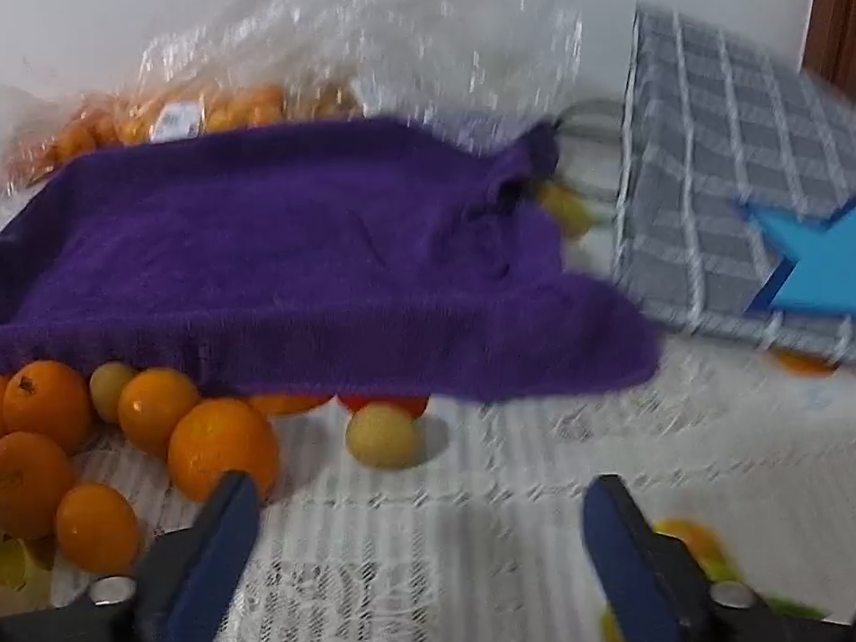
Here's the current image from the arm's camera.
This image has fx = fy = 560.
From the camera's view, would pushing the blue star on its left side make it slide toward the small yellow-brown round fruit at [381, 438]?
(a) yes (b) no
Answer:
b
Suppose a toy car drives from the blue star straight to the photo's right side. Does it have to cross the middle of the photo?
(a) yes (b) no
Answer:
b
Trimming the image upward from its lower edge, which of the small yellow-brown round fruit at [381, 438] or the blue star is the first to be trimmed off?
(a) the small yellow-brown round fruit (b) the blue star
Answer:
a
